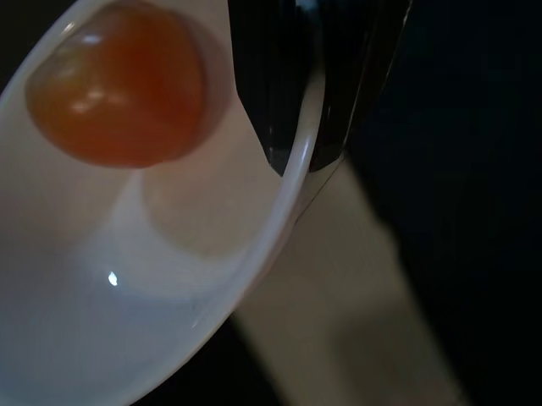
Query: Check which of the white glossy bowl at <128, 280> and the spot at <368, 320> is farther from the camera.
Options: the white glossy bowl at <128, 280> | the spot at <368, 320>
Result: the spot at <368, 320>
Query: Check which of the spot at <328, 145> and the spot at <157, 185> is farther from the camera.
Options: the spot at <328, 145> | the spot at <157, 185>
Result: the spot at <157, 185>
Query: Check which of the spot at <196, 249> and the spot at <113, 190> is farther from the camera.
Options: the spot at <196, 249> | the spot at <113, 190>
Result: the spot at <113, 190>
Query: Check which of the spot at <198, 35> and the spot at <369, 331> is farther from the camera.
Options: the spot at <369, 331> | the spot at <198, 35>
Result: the spot at <369, 331>
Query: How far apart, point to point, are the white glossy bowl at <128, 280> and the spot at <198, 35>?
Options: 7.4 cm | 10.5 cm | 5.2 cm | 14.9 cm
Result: 10.5 cm
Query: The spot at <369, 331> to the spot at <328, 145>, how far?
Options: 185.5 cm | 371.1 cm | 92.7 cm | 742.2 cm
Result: 92.7 cm
